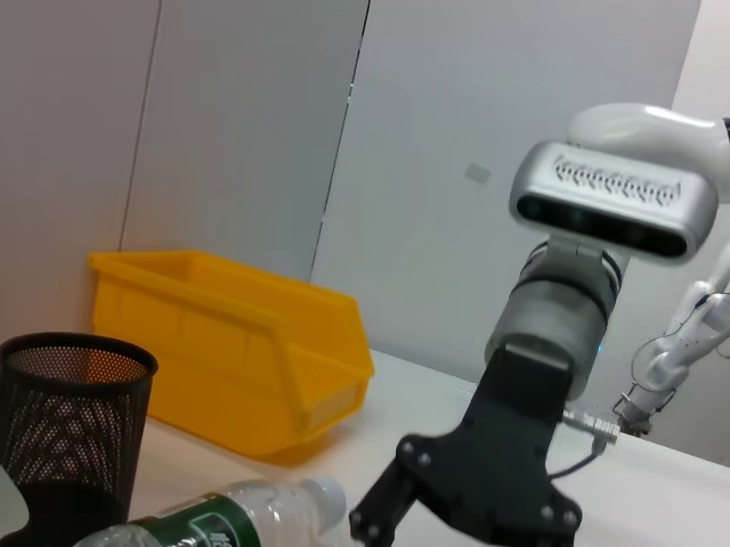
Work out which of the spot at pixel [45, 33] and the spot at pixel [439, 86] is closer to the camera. The spot at pixel [45, 33].
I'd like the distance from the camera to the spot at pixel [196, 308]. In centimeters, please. 53.1 centimeters.
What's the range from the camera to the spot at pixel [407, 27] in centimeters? 90.0 centimeters.
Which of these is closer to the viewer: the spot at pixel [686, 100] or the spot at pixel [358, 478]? The spot at pixel [358, 478].
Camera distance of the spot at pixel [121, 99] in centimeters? 55.6 centimeters.
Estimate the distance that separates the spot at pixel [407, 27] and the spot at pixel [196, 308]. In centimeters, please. 53.9 centimeters.
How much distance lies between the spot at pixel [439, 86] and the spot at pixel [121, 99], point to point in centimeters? 45.8 centimeters.
